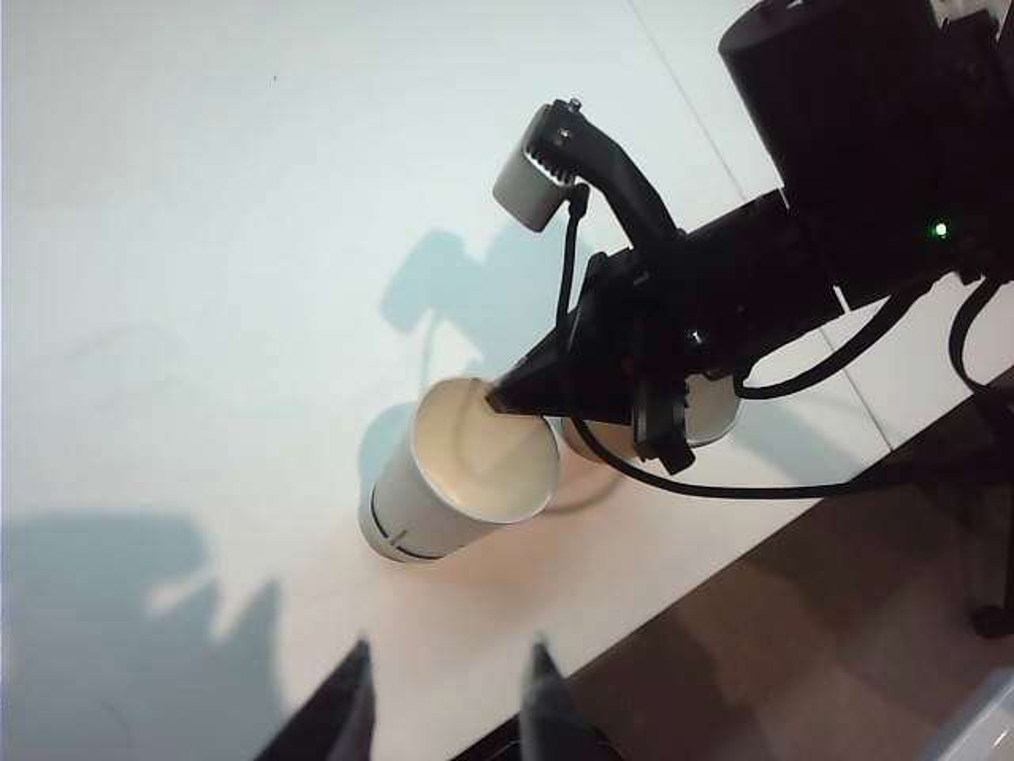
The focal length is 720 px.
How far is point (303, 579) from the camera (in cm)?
36.6
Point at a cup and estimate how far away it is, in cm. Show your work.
Pixel: (469, 471)
Edge pixels: (397, 447), (524, 520)
Apparent size = sqrt((524 - 397)**2 + (520 - 447)**2) = 146 px
Actual size ~ 6.7 cm
Depth = focal length * actual size / apparent size = 720 * 6.7 / 146 = 33.0 cm
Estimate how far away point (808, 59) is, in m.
0.208
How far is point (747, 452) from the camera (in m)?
0.495
